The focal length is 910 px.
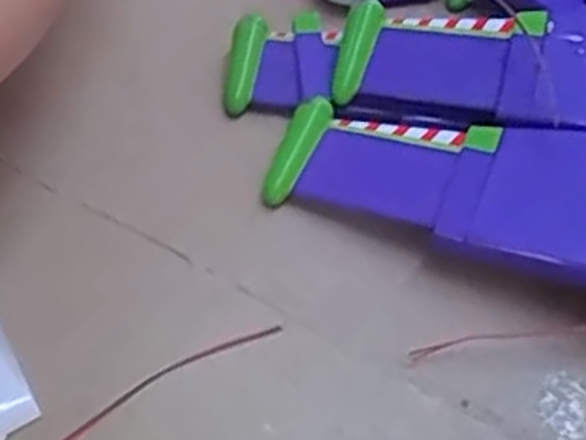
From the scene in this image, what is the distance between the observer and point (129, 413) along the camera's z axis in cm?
23.8

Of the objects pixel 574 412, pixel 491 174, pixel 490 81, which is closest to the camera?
pixel 574 412

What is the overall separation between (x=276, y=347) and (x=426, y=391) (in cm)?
4.1

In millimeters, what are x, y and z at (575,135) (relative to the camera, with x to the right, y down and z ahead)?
(84, -26, 285)

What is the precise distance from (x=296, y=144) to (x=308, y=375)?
0.081 metres

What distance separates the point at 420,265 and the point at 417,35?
0.088m

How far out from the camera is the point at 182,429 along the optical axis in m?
0.237

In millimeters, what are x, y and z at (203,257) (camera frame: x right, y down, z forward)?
(-27, 11, 273)

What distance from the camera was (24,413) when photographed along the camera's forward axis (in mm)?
233

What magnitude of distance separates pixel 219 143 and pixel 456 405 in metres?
0.118

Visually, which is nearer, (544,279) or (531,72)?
(544,279)

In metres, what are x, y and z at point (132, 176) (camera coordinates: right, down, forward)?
(-0.053, -0.014, 0.296)

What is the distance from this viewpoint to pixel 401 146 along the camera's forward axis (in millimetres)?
295

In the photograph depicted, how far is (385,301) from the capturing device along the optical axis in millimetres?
272

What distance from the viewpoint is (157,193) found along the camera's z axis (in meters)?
0.292

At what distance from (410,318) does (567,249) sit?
0.046 metres

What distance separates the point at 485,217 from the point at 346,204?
4.2cm

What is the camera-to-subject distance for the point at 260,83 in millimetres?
324

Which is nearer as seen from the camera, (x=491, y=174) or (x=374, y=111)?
(x=491, y=174)

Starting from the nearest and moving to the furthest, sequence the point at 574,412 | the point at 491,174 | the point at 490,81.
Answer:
the point at 574,412 < the point at 491,174 < the point at 490,81

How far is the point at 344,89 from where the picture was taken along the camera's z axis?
12.35 inches

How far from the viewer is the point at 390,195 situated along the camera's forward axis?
28.4 centimetres

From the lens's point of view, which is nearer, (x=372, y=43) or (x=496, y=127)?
(x=496, y=127)
